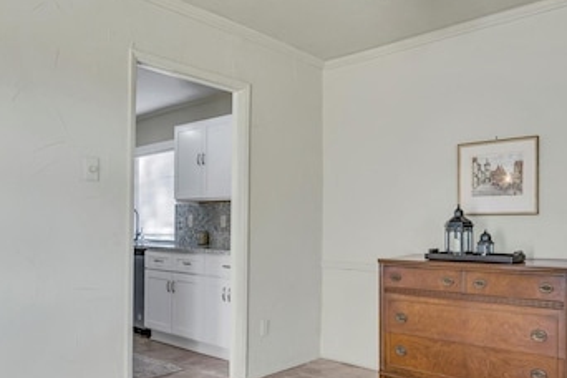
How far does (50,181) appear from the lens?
103 inches

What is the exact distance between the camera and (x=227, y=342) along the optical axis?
4.11 metres

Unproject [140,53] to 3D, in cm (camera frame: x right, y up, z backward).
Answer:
(-83, 77, -307)

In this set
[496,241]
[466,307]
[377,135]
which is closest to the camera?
[466,307]

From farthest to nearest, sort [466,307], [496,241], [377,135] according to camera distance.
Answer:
1. [377,135]
2. [496,241]
3. [466,307]

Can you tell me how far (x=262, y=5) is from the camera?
332cm

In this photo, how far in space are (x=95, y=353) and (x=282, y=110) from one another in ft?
7.26

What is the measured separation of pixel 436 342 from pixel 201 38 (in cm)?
242

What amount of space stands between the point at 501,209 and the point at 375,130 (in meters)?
1.19

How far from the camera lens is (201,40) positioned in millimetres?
3411

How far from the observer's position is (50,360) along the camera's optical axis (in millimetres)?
2558

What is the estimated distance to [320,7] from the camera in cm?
332

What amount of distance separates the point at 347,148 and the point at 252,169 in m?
0.89

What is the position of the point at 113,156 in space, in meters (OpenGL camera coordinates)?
(-0.93, 0.17, -2.87)

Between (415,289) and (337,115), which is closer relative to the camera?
(415,289)

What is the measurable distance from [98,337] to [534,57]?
10.2 feet

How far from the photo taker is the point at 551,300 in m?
2.46

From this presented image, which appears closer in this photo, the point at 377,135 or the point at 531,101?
the point at 531,101

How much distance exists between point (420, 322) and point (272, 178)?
158 cm

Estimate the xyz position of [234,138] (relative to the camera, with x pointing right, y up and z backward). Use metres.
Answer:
(-0.34, 0.35, -3.71)

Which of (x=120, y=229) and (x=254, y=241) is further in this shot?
(x=254, y=241)

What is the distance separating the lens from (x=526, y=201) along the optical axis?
311 centimetres

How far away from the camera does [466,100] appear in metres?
3.47
